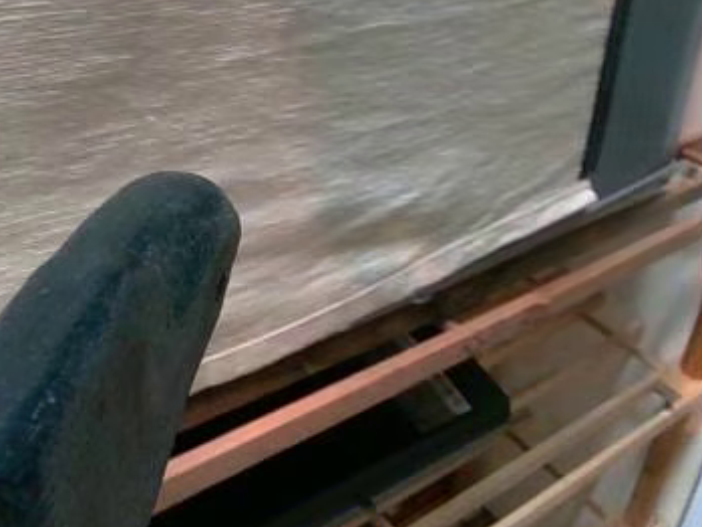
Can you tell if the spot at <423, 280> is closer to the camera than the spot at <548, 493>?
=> Yes
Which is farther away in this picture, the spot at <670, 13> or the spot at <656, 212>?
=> Probably the spot at <656, 212>.
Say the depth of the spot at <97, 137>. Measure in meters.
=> About 0.223 m from the camera.
